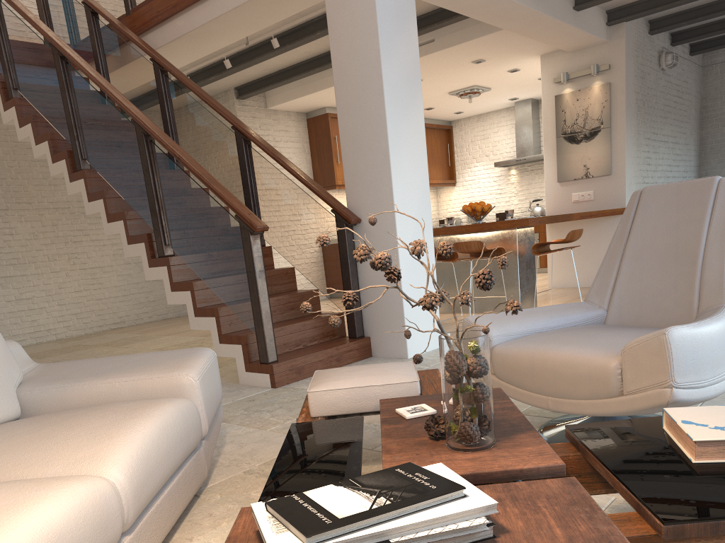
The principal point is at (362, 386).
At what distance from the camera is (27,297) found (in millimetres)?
8013

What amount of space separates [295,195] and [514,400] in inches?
103

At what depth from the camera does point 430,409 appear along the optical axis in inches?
71.5

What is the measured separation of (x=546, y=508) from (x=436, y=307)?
52 cm

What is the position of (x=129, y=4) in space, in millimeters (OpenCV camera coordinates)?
(-2279, -3735, 6029)

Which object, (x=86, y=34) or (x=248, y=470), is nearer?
(x=248, y=470)

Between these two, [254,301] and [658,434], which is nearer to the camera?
[658,434]

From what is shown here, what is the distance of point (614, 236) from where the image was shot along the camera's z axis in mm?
2837

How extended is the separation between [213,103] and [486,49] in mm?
3516

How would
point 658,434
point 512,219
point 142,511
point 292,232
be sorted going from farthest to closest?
point 512,219, point 292,232, point 142,511, point 658,434

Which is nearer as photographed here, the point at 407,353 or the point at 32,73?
the point at 407,353

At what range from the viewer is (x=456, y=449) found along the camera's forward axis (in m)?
1.48

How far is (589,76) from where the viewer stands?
282 inches

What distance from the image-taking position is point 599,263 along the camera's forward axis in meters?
7.62

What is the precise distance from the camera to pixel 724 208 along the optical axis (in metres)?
2.44

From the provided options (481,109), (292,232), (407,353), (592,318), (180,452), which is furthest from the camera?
(481,109)

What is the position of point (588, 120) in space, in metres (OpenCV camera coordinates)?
(2.66, -3.14, 7.27)

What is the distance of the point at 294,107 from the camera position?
8.88 meters

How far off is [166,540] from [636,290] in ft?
7.14

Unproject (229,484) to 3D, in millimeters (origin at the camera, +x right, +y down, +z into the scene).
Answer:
(-539, 397, 2492)

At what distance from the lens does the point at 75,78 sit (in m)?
4.84

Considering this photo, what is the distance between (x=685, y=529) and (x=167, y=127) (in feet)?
18.7

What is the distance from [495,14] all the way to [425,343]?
3.27 metres
